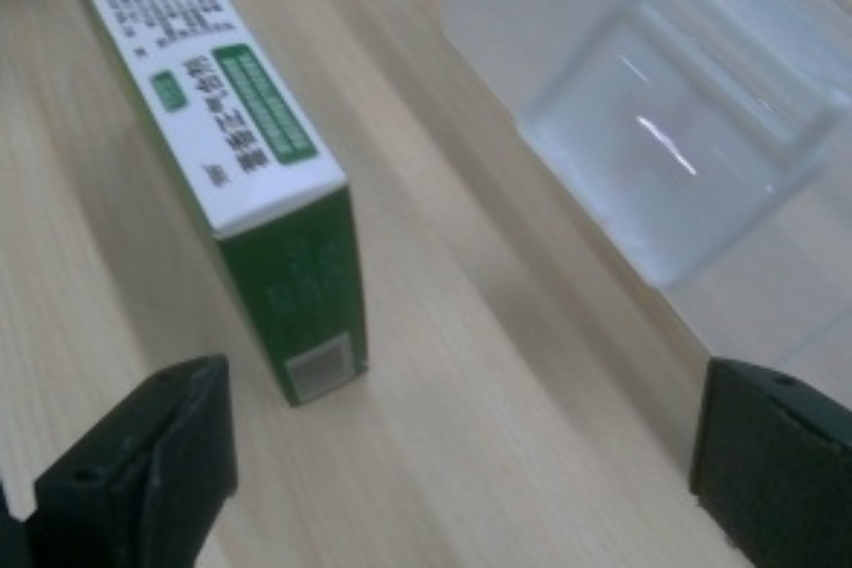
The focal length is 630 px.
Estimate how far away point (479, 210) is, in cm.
23.6
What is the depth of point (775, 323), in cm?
22.1
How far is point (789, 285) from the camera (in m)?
0.228
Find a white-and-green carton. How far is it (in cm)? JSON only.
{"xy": [262, 172], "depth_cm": 12.0}
